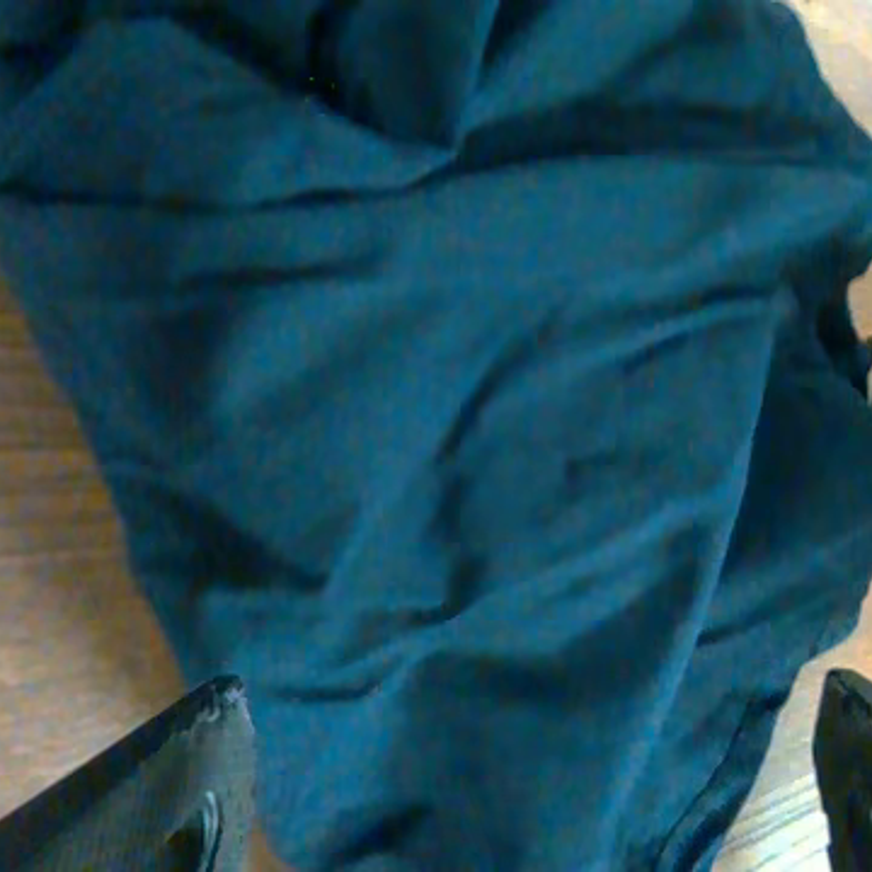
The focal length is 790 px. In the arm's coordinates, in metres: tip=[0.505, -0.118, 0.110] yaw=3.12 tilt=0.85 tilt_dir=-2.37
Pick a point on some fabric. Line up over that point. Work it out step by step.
Fabric: at (437, 245)
Going straight down, the gripper lands at: (256, 630)
Offset right in the picture ≈ 0.035 m
Offset up in the picture ≈ 0.091 m
Picture right, in the arm's axes = (cos(yaw), sin(yaw)) = (cos(3.12), sin(3.12)) = (-1.000, 0.022)
Picture up, in the arm's axes = (-sin(yaw), cos(yaw)) = (-0.022, -1.000)
Move = offset right × picture right + offset up × picture up = 0.035 × (-1.000, 0.022) + 0.091 × (-0.022, -1.000) = (-0.037, -0.090) m
Goal = tip + move = (0.505, -0.118) + (-0.037, -0.090) = (0.468, -0.208) m
Length of the move = √((-0.037)² + (-0.090)²) = 0.097 m
Already lined up (within 0.02 m)? 0.097 ≥ 0.02, so no
